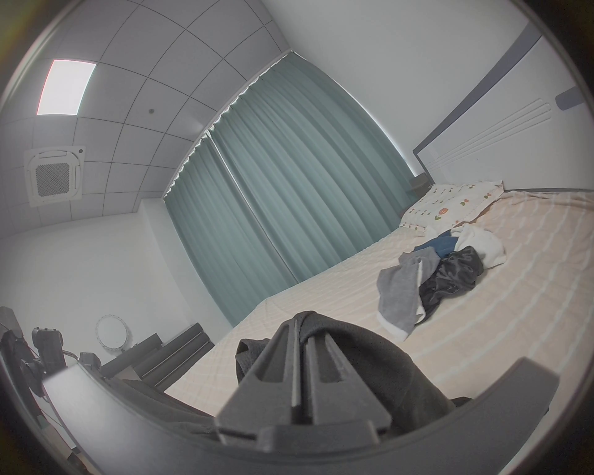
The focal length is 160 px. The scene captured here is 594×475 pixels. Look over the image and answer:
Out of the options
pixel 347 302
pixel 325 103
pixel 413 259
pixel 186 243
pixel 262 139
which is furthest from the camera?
pixel 186 243

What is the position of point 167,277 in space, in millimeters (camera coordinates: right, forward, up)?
(-2108, 2164, -655)

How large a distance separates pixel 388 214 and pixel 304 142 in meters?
1.18

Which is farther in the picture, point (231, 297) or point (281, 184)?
point (231, 297)

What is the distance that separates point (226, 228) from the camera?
7.055 ft

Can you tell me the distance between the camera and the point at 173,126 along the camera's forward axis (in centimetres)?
154.2

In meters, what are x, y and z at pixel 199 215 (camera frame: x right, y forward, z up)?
(-1.529, 2.296, 0.348)

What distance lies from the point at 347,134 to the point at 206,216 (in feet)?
7.22

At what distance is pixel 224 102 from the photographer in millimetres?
1724

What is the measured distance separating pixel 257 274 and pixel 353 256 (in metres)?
1.34

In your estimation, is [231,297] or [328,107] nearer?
[328,107]

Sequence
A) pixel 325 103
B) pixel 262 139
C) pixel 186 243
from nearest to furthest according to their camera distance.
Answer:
pixel 325 103, pixel 262 139, pixel 186 243

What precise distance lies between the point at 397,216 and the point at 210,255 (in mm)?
2602

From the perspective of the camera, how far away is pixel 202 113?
1.67m

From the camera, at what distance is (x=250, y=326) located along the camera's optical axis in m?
1.09

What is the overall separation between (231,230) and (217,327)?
1.67 metres

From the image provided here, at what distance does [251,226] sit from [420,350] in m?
1.98

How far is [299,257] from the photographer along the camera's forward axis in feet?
6.14

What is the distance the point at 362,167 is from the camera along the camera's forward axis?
4.841 feet

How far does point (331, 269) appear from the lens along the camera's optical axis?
4.398 feet

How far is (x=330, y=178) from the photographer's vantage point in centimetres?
159.7

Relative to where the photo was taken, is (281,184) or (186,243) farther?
(186,243)

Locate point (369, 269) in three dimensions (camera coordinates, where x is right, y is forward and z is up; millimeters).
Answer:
(413, 849, -179)
